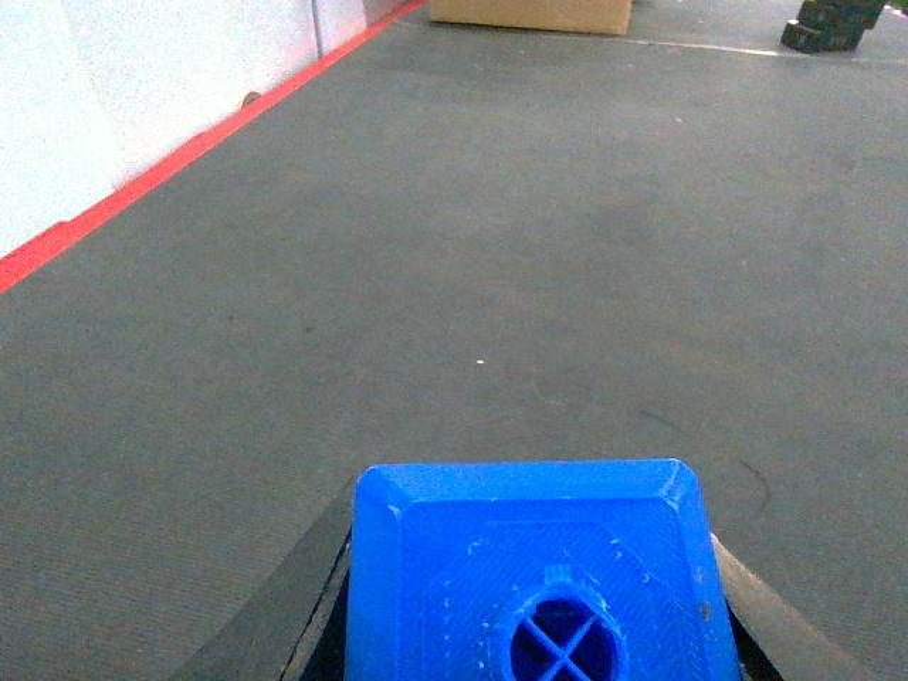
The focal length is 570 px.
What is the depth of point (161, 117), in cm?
71.9
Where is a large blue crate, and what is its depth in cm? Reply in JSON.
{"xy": [572, 571], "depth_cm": 6.6}
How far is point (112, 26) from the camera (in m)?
0.62
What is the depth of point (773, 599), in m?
0.07
